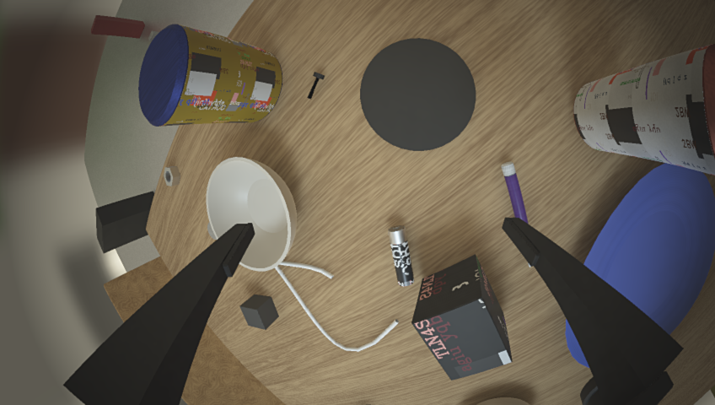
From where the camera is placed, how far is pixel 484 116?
164mm

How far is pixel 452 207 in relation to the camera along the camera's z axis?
0.189 metres

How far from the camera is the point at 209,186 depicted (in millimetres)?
219

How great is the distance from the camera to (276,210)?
0.242 meters

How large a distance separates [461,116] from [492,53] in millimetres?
57

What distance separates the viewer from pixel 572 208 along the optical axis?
0.503ft

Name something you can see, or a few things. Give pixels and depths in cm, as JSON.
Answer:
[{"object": "battery", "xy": [400, 255], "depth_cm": 19.8}, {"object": "bolt", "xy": [315, 83], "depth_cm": 19.4}, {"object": "box", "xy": [462, 320], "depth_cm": 14.3}, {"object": "pen", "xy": [514, 191], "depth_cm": 16.0}, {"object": "bowl", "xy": [255, 205], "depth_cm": 25.0}, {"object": "coaster", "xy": [417, 94], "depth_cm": 17.3}]

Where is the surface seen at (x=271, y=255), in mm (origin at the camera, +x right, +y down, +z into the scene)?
(-82, 50, 233)

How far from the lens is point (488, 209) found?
0.179 metres

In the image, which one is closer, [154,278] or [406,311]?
[406,311]

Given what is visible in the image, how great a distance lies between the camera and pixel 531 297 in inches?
7.11

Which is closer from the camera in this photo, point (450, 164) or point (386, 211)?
point (450, 164)

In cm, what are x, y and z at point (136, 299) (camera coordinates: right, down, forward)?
(-53.8, 23.5, 42.7)

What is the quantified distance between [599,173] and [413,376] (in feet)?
0.920

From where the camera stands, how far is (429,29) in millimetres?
159

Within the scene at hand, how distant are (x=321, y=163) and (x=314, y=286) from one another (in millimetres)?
128

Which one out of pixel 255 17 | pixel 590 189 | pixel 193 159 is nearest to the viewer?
pixel 590 189

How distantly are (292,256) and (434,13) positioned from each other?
257mm
